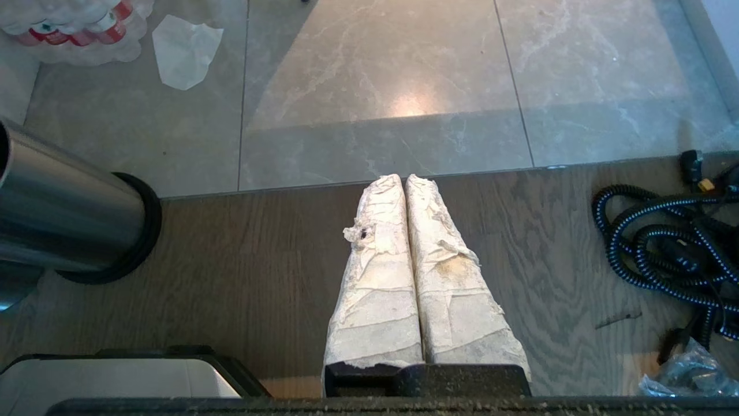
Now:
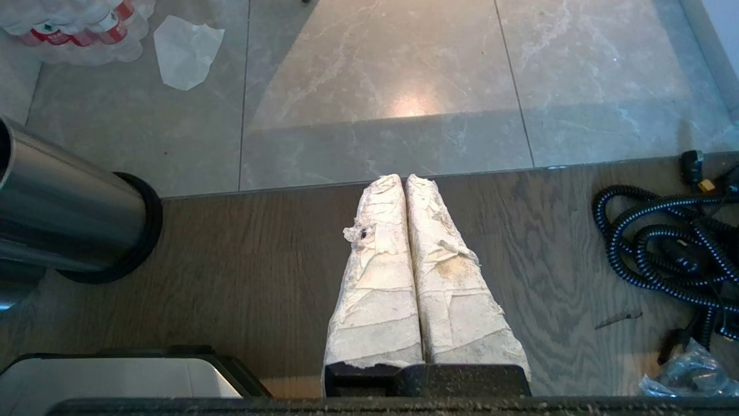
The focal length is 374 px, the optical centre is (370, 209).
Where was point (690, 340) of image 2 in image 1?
[690, 339]
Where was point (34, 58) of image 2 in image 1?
[32, 57]
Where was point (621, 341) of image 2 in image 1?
[621, 341]
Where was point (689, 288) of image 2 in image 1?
[689, 287]
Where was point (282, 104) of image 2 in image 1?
[281, 104]
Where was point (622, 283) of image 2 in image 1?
[621, 283]
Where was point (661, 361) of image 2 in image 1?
[661, 361]
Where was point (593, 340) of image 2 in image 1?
[593, 340]
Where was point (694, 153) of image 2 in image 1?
[693, 153]
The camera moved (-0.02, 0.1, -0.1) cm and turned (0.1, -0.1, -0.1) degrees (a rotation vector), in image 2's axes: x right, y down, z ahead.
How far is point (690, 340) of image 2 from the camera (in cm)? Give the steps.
Same point in image 1: (690, 339)
Lens distortion: small
With the camera's turn undone = (690, 339) rotated by (-0.1, 0.1, 0.1) degrees = (691, 340)
Disparity in x = 691 - 690 = 1 px, too small to triangulate
Depth by eye ≈ 63.8 cm
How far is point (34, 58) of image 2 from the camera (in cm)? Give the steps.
Same point in image 1: (32, 57)
Lens distortion: small
With the camera's turn undone = (32, 57) rotated by (-0.1, 0.1, 0.1) degrees = (34, 57)
Disparity in y = 57 - 58 = -1 px, too small to triangulate
Depth by eye ≈ 89.0 cm
